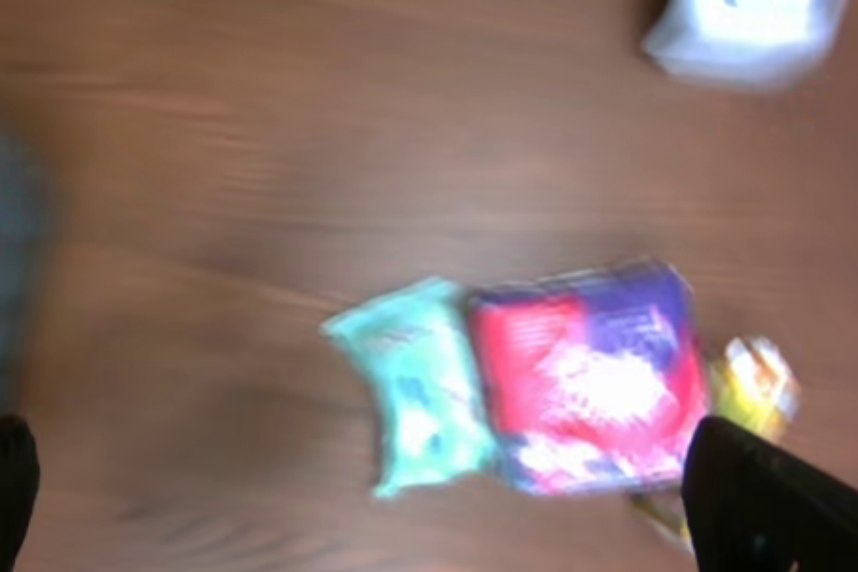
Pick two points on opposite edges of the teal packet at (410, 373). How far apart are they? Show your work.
Real size ≈ 12.6 cm
Endpoints: (386, 296), (445, 482)
Size in the image = √((445 - 386)² + (482 - 296)²) = 195 px
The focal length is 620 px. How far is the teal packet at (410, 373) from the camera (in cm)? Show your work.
Depth = focal length × real size / size in the image = 620 × 12.6 / 195 = 40.1 cm
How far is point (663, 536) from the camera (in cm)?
41.4
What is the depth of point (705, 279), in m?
0.436
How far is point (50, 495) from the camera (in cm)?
41.0
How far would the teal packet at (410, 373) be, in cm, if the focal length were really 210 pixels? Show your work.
Depth = focal length × real size / size in the image = 210 × 12.6 / 195 = 13.6 cm
